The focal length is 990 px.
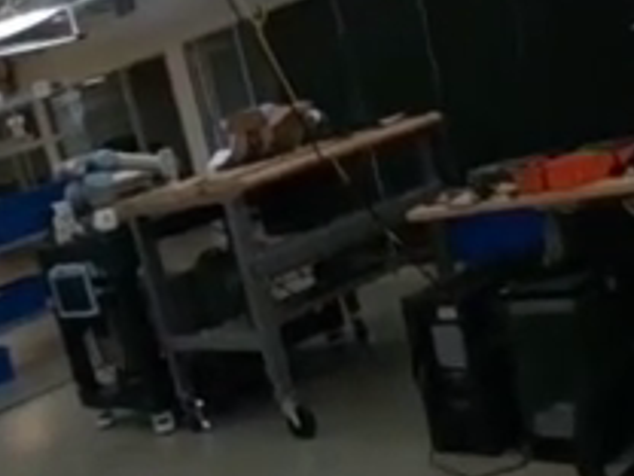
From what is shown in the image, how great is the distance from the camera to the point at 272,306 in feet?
12.13

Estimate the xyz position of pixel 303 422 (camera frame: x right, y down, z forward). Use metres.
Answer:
(-0.056, 0.683, 3.659)

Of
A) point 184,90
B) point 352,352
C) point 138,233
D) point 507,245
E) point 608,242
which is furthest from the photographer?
point 184,90

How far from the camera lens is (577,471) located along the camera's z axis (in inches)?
113.10

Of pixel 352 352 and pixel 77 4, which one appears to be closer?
pixel 352 352

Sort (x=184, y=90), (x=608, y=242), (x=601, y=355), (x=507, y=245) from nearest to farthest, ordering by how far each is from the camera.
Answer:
1. (x=601, y=355)
2. (x=608, y=242)
3. (x=507, y=245)
4. (x=184, y=90)

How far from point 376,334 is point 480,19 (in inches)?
58.34

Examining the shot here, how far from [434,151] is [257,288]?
112.5 centimetres

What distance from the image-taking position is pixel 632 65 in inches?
171.42

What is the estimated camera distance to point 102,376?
4.37m

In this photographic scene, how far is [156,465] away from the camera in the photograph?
367.4cm

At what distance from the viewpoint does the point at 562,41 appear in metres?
4.54

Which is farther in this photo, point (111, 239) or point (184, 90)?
point (184, 90)

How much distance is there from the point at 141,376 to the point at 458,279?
59.66 inches

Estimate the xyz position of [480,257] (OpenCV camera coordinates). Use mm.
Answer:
(541, 77, 3557)

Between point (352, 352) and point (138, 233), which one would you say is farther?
point (352, 352)

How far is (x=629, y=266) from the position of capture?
119.97 inches

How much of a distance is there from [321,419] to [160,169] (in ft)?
4.10

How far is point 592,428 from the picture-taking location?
2813 mm

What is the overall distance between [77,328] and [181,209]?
851mm

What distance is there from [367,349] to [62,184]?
5.162 ft

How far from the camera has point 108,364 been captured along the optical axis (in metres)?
4.28

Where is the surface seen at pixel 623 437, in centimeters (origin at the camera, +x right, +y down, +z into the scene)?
(83.5, 56.0, 287.0)
